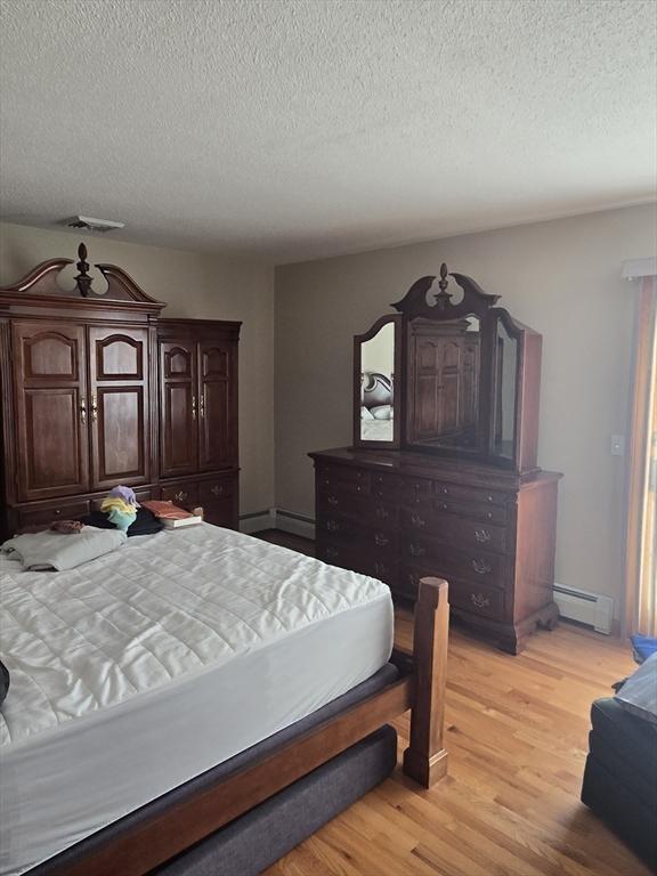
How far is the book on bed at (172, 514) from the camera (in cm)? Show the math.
Endpoints: (142, 507), (202, 509)
Actual size ≈ 31.3 cm
Apparent size = √((202 − 142)² + (509 − 507)²) = 60 px
Focal length ≈ 630 px
Depth = focal length × actual size ÷ apparent size = 630 × 31.3 ÷ 60 = 328.6 cm
